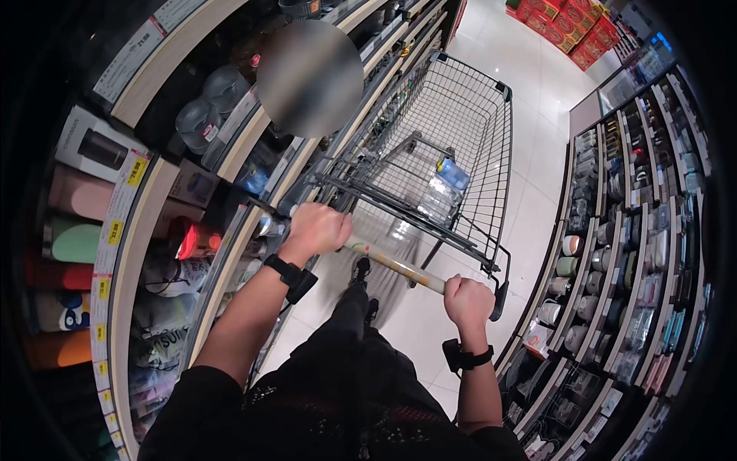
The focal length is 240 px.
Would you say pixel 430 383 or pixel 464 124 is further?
pixel 430 383

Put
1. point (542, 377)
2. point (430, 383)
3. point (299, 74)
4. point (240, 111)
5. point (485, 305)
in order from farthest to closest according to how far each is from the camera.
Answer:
point (430, 383)
point (542, 377)
point (299, 74)
point (485, 305)
point (240, 111)

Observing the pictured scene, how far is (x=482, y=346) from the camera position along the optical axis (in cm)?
35.9

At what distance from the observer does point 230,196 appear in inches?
21.04

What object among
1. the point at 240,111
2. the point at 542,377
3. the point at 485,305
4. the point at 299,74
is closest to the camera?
the point at 240,111

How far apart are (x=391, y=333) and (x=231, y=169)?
51.22 inches

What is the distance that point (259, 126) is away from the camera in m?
0.364

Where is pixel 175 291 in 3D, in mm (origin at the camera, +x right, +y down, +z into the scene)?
(-405, 135, 396)

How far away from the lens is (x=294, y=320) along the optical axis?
156.0 cm

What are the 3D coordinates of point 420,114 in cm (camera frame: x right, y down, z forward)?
(28.7, -53.8, 98.6)

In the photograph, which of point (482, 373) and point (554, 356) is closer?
point (482, 373)

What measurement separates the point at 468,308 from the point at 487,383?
0.511 feet

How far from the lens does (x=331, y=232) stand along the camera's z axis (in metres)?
0.420

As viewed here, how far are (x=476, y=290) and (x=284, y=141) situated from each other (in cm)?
58.7

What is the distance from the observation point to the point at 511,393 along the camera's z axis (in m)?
1.018

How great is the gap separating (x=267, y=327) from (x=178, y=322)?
32.1 centimetres

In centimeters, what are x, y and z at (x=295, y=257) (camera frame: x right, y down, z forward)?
(-10.7, 4.7, 39.4)

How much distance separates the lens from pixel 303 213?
424mm

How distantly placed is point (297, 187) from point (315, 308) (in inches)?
49.21

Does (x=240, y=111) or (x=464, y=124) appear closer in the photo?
(x=240, y=111)

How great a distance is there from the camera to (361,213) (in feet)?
4.977

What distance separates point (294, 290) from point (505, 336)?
151.9 centimetres

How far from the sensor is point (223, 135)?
31.9 cm
